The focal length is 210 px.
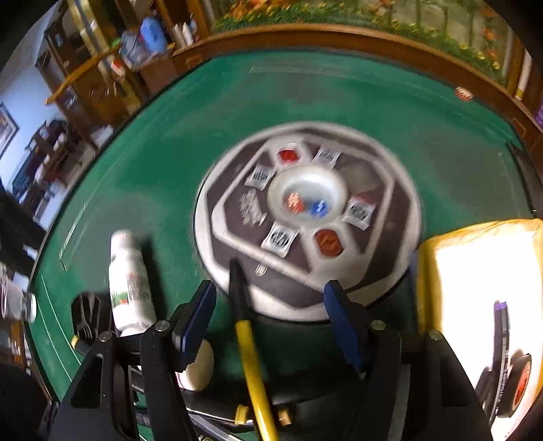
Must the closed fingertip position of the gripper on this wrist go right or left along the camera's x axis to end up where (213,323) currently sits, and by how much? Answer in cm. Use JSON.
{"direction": "left", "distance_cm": 4.0}

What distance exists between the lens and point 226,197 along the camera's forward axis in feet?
0.575

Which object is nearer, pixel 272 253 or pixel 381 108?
pixel 272 253

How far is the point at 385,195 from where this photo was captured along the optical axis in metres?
0.151

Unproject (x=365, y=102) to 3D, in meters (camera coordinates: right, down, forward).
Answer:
(0.124, -0.165, 0.216)

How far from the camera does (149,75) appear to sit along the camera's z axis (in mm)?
1018

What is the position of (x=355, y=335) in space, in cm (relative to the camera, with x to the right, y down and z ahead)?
(3.2, 4.1, 6.7)

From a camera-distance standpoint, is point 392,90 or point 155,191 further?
point 392,90

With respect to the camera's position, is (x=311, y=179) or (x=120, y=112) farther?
(x=120, y=112)

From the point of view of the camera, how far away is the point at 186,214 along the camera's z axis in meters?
0.175

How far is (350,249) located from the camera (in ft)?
0.448

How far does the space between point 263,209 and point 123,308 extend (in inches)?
5.13

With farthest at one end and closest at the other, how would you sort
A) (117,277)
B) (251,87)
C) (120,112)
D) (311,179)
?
(120,112) → (251,87) → (311,179) → (117,277)

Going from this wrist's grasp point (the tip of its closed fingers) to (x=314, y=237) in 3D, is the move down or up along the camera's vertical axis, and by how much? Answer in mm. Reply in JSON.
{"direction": "up", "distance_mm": 30}

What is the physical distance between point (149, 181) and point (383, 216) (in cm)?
23.9

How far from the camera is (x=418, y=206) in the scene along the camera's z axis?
0.464ft

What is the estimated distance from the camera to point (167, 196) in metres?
0.191

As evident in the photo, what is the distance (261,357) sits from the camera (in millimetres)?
114

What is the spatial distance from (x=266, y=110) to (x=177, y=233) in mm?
180

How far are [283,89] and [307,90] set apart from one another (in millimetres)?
37

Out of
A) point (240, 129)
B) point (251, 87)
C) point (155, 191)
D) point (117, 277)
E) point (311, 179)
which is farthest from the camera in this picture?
point (251, 87)

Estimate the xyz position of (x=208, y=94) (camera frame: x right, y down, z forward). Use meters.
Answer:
(-0.106, -0.229, 0.291)

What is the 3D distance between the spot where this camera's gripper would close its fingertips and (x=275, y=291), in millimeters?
7

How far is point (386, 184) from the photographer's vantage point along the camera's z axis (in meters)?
0.155

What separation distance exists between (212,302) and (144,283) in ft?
0.211

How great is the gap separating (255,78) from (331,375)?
1.316 feet

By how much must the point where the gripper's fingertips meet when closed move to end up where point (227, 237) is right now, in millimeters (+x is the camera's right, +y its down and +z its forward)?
(-34, -29, 28)
